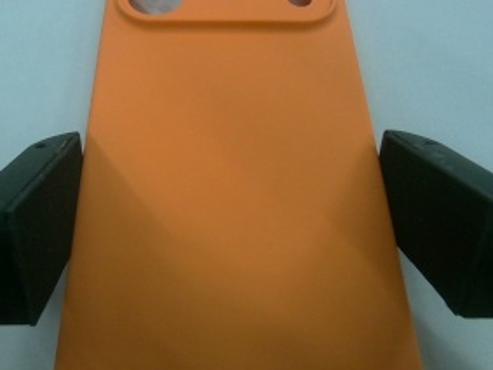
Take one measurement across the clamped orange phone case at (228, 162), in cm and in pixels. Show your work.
Physical span ≈ 6.6 cm
Edges: (84, 162), (377, 162)
Apparent span = 377 - 84 = 293 px
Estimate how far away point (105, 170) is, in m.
0.085
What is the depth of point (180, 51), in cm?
9.8
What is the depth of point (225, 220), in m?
0.080
